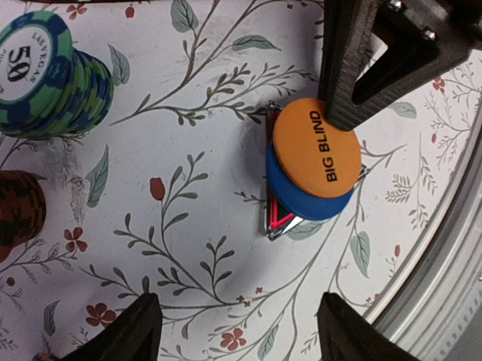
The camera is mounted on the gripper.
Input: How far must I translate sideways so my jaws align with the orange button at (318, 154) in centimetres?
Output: 3.6 cm right
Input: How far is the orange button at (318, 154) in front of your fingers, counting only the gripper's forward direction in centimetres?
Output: ~4.4 cm
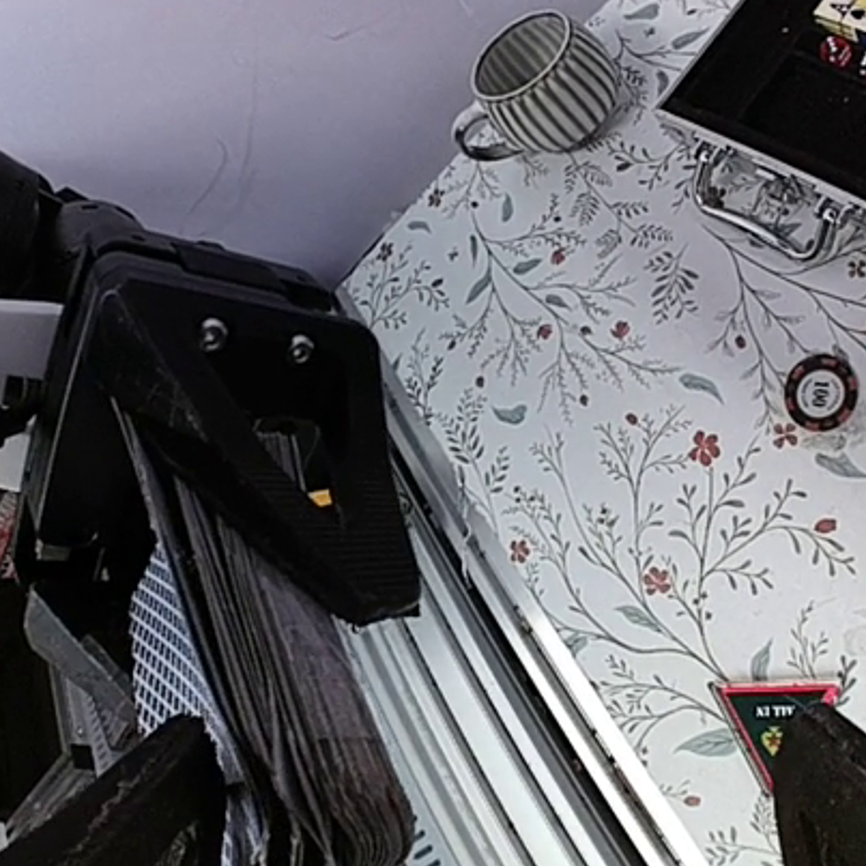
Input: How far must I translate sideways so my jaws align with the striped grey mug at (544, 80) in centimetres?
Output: 3.8 cm right
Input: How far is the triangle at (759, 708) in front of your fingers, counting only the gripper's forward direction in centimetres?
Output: ~16.0 cm
